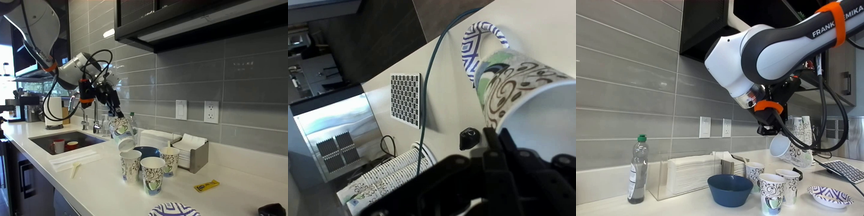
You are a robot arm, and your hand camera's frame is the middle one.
i need the depth for the surface at column 376, row 86
(Unit: meters) Roughly is fine.
The camera is 1.5 m from the surface at column 376, row 86.
Which is nearer in depth, the surface at column 309, row 65 or the coffee cup near column 514, row 81?
The coffee cup near column 514, row 81, I think.
distance camera the surface at column 374, row 141
(Unit: meters) Roughly is fine.
It's 1.9 m away.
Give me the depth of the surface at column 419, row 15. (Unit: meters) Roughly is fine.
2.6 m or so.
How much farther off is the surface at column 432, row 20 than the surface at column 359, row 157? (Unit: meters) Roughly is fine.
It's 0.5 m farther away.
